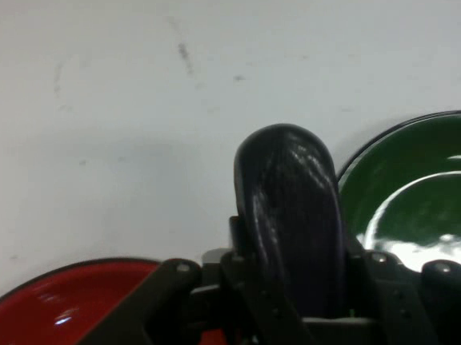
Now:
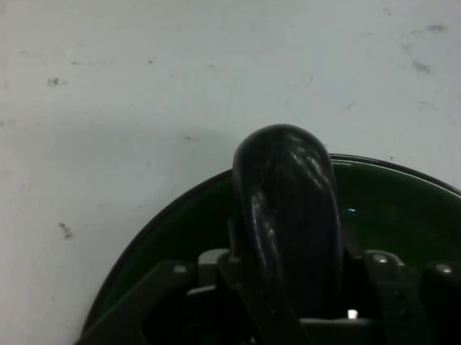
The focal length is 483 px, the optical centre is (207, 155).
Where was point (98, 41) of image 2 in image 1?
[262, 43]
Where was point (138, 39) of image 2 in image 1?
[290, 39]
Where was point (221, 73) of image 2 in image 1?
[358, 57]
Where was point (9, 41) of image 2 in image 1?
[198, 49]
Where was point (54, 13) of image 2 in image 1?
[224, 25]
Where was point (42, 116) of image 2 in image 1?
[237, 100]
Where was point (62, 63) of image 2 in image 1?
[241, 61]
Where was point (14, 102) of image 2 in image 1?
[215, 92]
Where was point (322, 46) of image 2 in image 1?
[431, 31]
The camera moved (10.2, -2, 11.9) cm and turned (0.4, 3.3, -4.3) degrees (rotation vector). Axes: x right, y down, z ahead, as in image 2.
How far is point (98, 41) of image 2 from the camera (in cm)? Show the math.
Same point in image 1: (262, 43)
Lens distortion: small
Without the rotation = (262, 43) rotated by (-0.4, -3.3, 4.3) degrees = (242, 51)
Parallax in x = 242 - 98 = 144 px
Pixels from centre = 242 - 207 = 35 px
Depth = (focal length * move right - pixels from centre * move ahead) / parallax = (483 * 10.2 - 35 * 11.9) / 144 = (4926.6 - 416.5) / 144 = 4510.1 / 144 = 31.3 cm
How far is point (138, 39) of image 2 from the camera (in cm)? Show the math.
Same point in image 1: (290, 39)
Lens distortion: small
Without the rotation = (290, 39) rotated by (-0.4, -3.3, 4.3) degrees = (270, 49)
Parallax in x = 270 - 138 = 132 px
Pixels from centre = 270 - 207 = 63 px
Depth = (focal length * move right - pixels from centre * move ahead) / parallax = (483 * 10.2 - 63 * 11.9) / 132 = (4926.6 - 749.7) / 132 = 4176.9 / 132 = 31.6 cm
